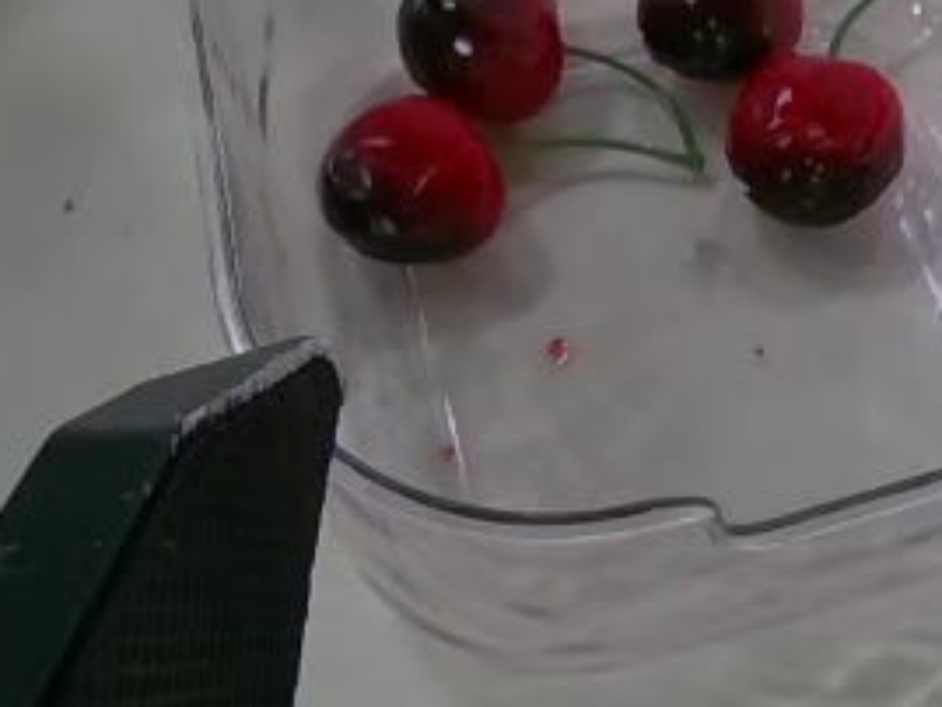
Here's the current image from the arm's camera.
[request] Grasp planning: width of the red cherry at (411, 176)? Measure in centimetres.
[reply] 3.0
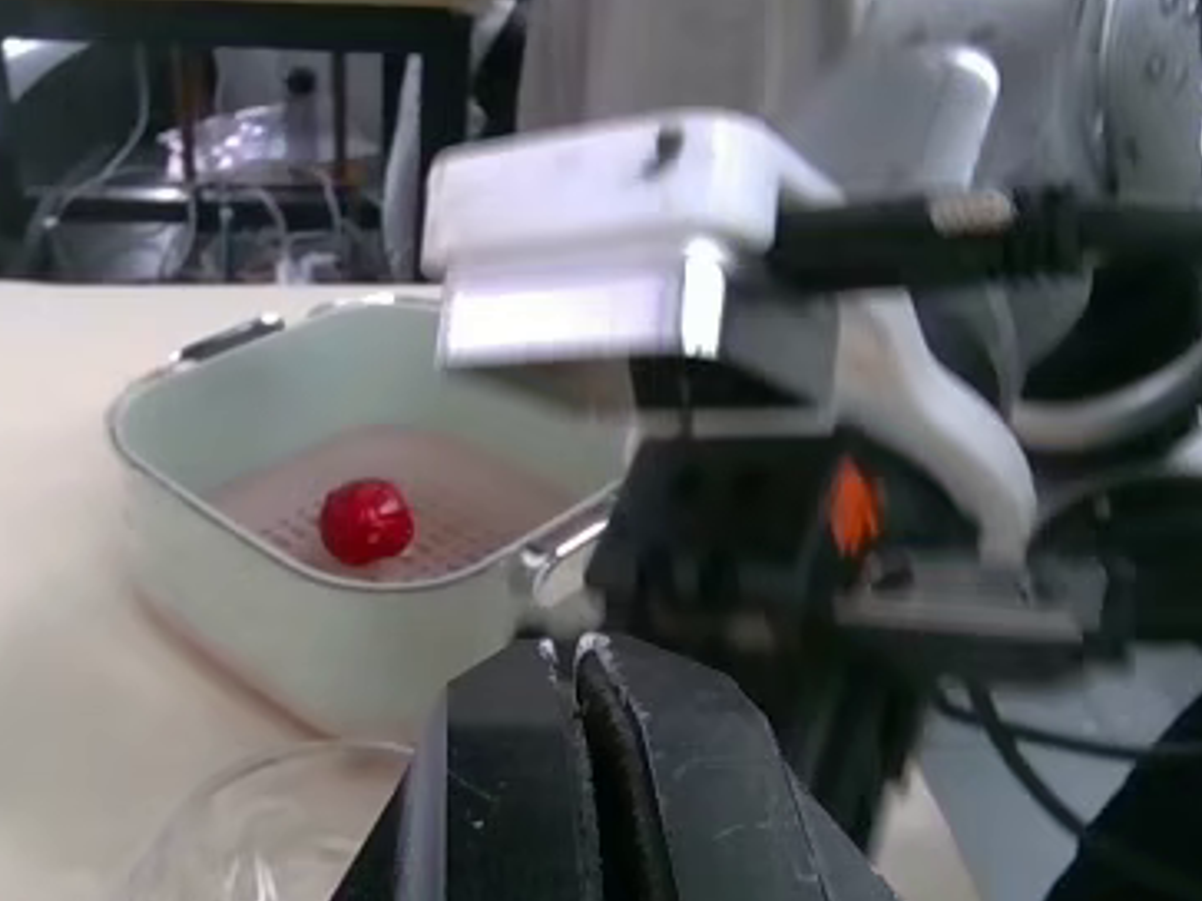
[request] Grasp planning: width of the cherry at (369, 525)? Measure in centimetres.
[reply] 3.1
